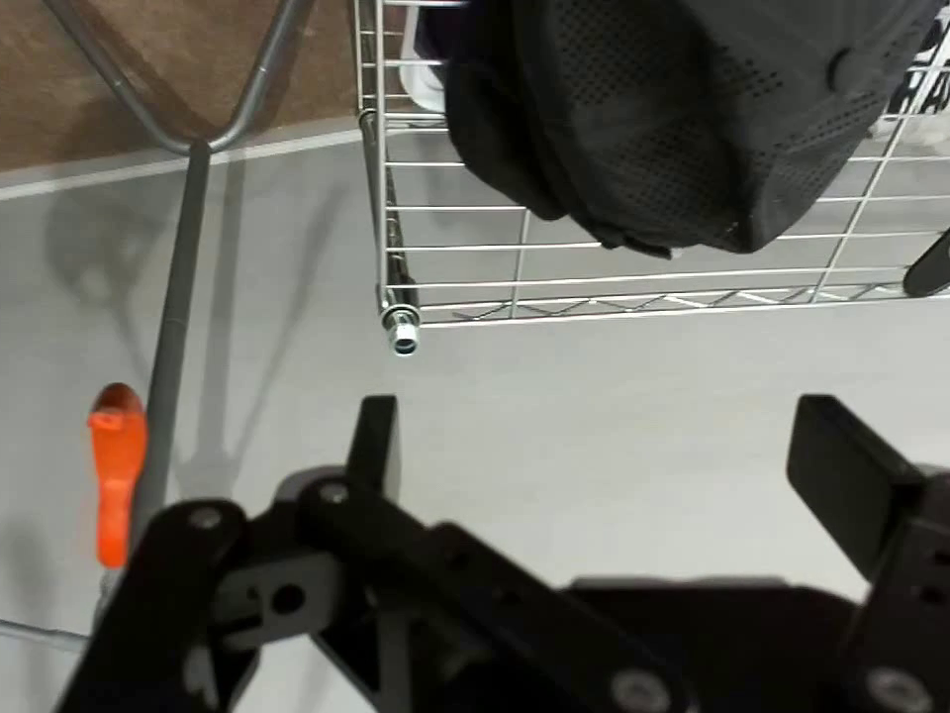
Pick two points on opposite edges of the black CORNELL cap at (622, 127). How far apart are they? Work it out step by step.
Physical span ≈ 20.0 cm
Endpoints: (449, 127), (868, 127)
Apparent span = 868 − 449 = 419 px
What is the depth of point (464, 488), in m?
0.790
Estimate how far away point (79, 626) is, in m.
0.711
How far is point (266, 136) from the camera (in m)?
1.373
